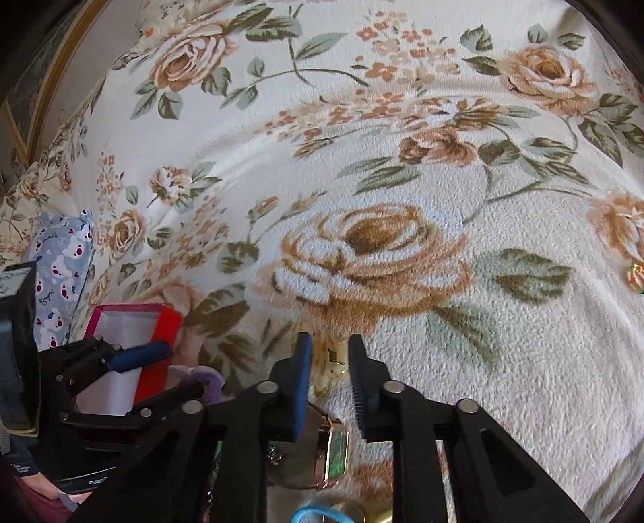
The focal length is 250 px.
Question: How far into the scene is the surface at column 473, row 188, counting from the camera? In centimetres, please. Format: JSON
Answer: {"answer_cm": 17.3}

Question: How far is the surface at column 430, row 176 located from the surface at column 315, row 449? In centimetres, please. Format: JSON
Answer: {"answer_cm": 22.8}

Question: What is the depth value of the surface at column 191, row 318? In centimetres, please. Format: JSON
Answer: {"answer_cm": 22.0}

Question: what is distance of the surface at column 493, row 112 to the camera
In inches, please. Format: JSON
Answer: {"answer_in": 8.4}

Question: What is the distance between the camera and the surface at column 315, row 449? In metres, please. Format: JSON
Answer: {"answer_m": 0.112}

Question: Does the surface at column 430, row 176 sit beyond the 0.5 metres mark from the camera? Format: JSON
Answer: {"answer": false}

